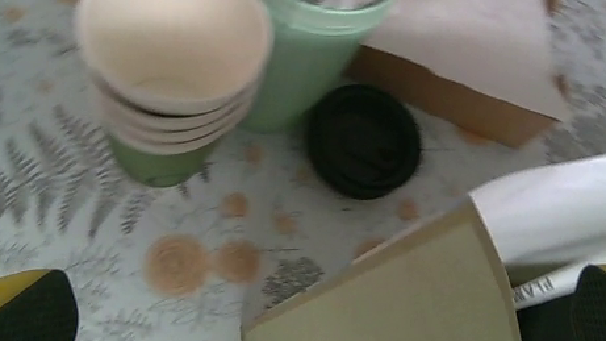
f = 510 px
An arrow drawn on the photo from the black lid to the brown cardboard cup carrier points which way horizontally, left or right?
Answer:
Right
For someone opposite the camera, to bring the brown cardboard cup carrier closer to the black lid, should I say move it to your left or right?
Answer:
Right
